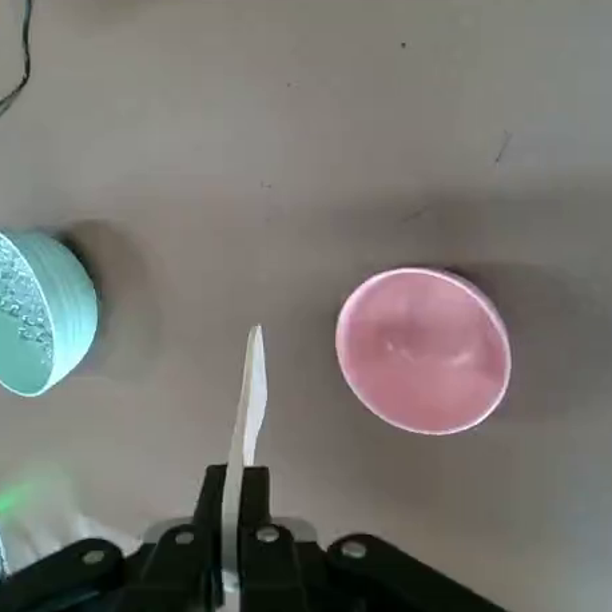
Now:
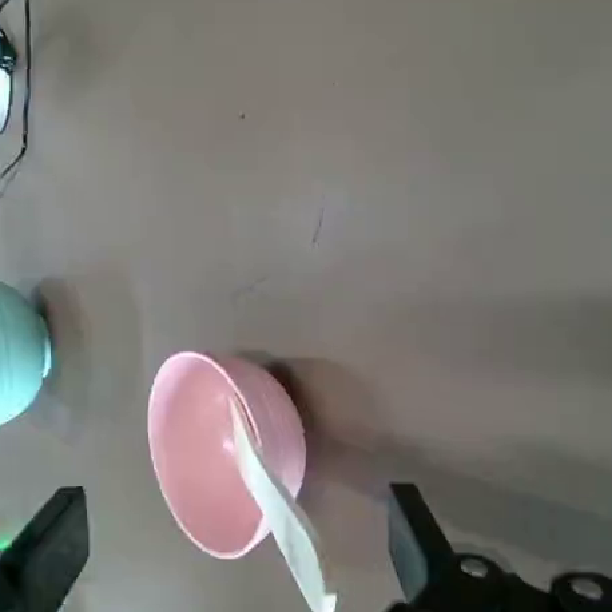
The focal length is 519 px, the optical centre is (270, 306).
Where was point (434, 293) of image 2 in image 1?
out of view
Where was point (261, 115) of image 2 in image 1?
[434, 45]
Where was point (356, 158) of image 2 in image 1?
[557, 87]
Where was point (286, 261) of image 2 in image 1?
[465, 182]
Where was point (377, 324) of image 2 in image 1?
[575, 228]
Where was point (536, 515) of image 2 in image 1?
out of view
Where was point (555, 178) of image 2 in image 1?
out of view
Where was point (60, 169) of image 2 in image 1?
[100, 100]
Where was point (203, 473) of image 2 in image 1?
[388, 376]
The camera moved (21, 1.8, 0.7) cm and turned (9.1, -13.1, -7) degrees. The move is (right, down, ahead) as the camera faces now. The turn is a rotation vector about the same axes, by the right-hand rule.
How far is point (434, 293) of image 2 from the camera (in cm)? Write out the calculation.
In image 1: out of view, so can't triangulate
Depth by eye: about 24.3 cm
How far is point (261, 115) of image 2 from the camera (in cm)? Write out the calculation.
In image 1: (434, 45)
Lens distortion: small
Without the rotation = (434, 45) rotated by (-9.1, 13.1, 7) degrees = (590, 149)
Shift in x = 590 - 261 = 329 px
Pixels from centre = 590 - 270 = 320 px
Depth = (focal length * move right - pixels from centre * move ahead) / shift = (519 * 21 - 320 * 0.7) / 329 = (10899 - 224) / 329 = 10675 / 329 = 32.4 cm
